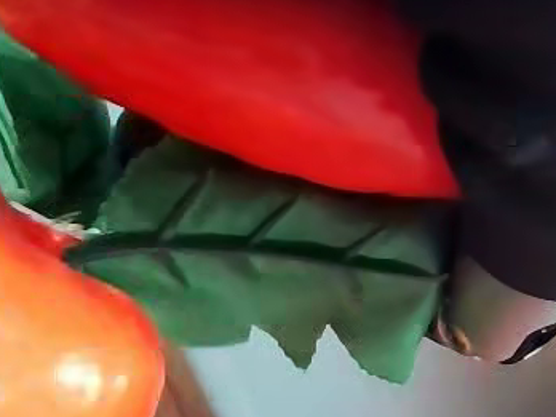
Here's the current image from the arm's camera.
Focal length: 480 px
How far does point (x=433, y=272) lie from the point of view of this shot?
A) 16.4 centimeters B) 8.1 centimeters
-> B
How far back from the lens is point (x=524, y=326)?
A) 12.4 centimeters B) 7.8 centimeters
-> B
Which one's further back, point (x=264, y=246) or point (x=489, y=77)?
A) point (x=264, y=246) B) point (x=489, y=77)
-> A
